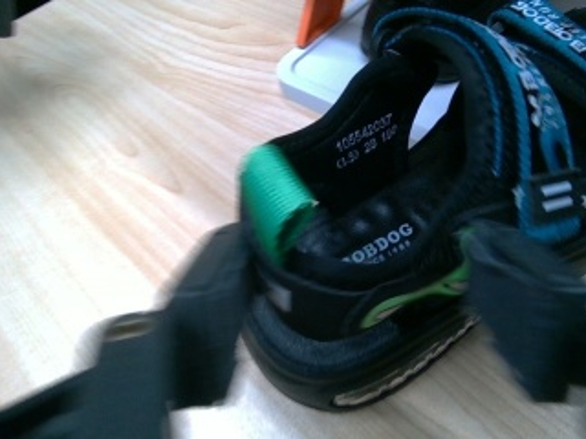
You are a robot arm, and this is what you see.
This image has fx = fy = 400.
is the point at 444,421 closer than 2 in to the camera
no
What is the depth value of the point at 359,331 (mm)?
around 105 mm
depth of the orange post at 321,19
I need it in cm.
around 25.3 cm
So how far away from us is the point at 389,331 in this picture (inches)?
around 4.1 in
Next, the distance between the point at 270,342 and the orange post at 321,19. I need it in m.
around 0.222 m
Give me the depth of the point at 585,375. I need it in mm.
around 64 mm
